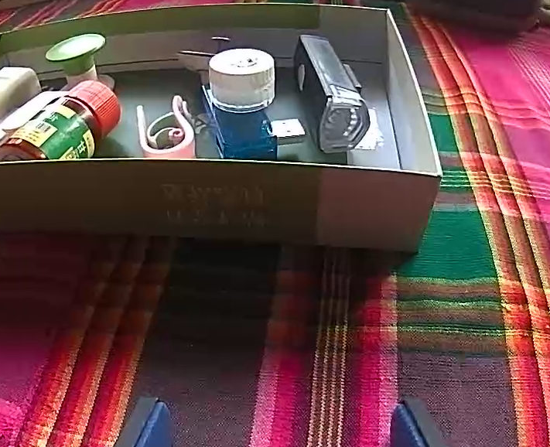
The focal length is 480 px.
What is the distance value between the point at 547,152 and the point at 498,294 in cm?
10.9

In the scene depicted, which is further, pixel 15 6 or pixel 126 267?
pixel 15 6

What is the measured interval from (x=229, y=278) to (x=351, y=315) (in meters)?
0.042

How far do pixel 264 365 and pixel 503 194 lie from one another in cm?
12.6

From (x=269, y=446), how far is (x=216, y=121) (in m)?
0.128

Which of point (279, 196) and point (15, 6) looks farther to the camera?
point (15, 6)

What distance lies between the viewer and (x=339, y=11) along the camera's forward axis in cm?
24.4

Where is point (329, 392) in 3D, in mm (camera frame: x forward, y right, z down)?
(127, 15, 47)

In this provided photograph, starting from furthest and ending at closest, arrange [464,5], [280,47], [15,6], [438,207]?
[15,6]
[464,5]
[280,47]
[438,207]

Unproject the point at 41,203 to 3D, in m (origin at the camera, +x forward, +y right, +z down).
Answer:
(0.158, -0.084, -0.009)

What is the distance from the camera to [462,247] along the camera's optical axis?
0.165m

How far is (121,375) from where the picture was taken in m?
0.130

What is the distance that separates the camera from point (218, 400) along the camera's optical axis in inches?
4.93

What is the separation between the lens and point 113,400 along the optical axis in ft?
0.407

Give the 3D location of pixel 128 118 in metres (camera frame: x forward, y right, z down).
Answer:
(0.226, -0.072, -0.054)

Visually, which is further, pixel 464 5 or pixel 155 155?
pixel 464 5

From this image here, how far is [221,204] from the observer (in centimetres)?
15.4

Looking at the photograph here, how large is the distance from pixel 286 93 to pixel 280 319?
133mm

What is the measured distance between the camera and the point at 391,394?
0.411ft

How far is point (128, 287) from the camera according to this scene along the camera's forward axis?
15.4 centimetres

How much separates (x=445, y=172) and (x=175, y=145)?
11.4cm

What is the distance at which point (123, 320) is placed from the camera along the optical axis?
144mm

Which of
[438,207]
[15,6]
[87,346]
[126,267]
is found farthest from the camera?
[15,6]
